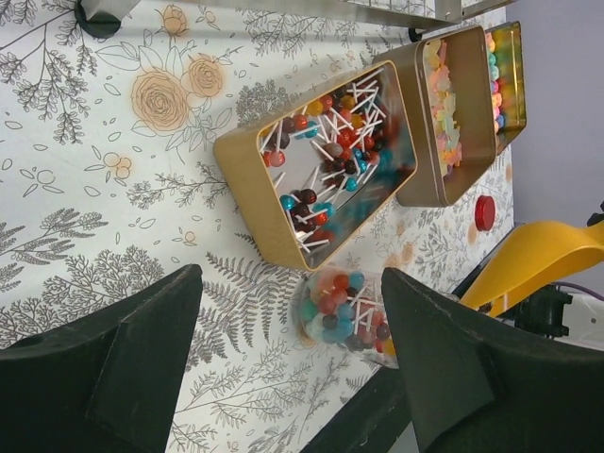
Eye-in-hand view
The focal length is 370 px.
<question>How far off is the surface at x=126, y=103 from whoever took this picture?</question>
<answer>Looks like 22.7 cm.</answer>
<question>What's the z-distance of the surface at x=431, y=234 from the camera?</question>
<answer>Roughly 52.6 cm from the viewpoint.</answer>
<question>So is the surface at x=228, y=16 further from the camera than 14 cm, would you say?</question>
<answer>Yes.</answer>
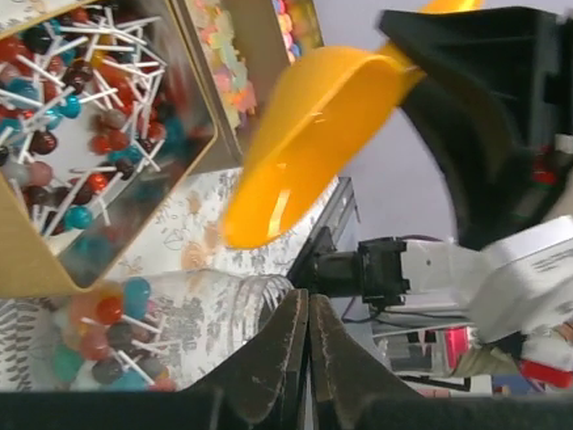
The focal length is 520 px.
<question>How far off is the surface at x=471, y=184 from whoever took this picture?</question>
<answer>Looks like 24.5 cm.</answer>
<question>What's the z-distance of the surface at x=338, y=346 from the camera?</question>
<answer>Roughly 9.7 cm from the viewpoint.</answer>
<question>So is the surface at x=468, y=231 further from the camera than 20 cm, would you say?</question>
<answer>Yes.</answer>
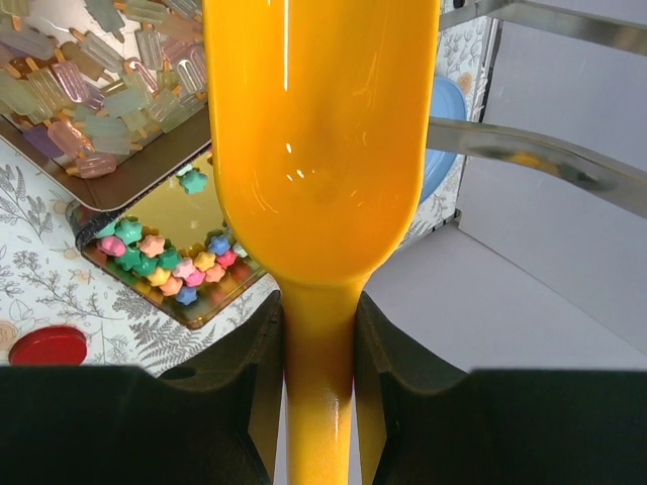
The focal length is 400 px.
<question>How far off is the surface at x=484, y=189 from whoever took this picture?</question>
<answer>Looks like 69.0 cm.</answer>
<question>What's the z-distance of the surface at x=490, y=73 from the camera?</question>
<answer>Roughly 58.9 cm from the viewpoint.</answer>
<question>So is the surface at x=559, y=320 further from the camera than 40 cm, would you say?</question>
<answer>Yes.</answer>
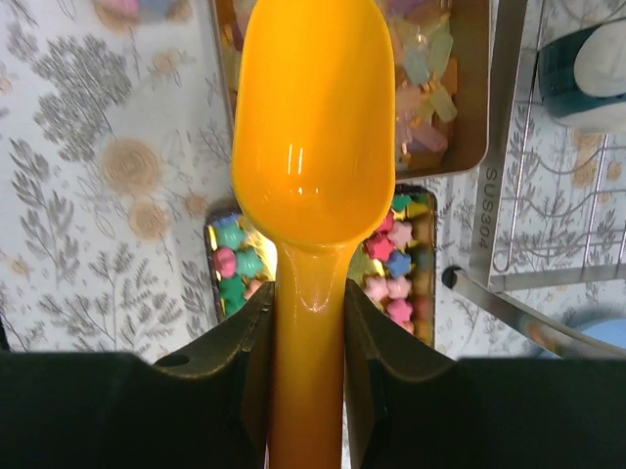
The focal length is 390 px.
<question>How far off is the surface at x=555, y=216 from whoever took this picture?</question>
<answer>Looks like 38.1 cm.</answer>
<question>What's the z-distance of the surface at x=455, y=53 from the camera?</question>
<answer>Roughly 30.0 cm from the viewpoint.</answer>
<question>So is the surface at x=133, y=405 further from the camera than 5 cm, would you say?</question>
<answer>No.</answer>
